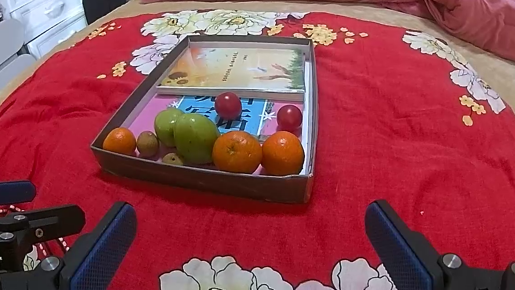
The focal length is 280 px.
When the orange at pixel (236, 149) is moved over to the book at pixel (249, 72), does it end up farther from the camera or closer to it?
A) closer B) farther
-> B) farther
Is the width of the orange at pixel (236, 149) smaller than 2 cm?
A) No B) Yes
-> A) No
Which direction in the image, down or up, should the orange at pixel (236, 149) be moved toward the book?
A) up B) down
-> A) up
